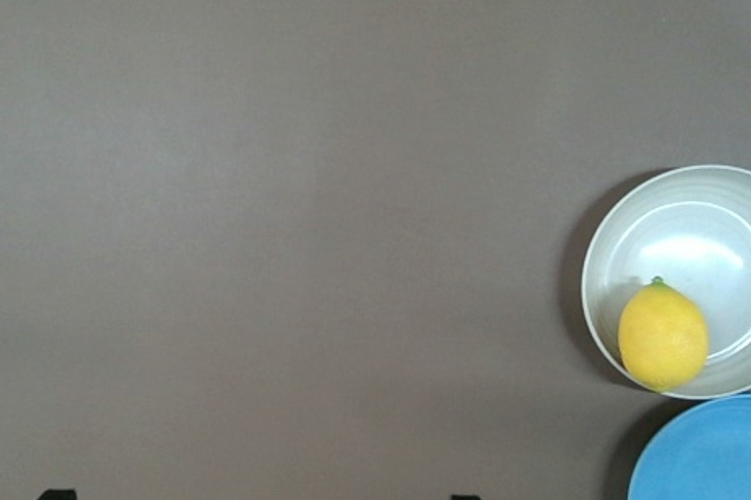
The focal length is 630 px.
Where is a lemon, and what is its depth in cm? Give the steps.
Pixel: (664, 333)
Endpoints: (627, 304), (696, 373)
Apparent span = √((696 − 627)² + (373 − 304)²) = 98 px
Real span ≈ 7.6 cm
Distance = focal length × real span / apparent span = 630 × 7.6 / 98 = 48.9 cm
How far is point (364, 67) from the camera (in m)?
0.552
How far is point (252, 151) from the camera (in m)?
0.566
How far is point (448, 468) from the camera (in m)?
0.577
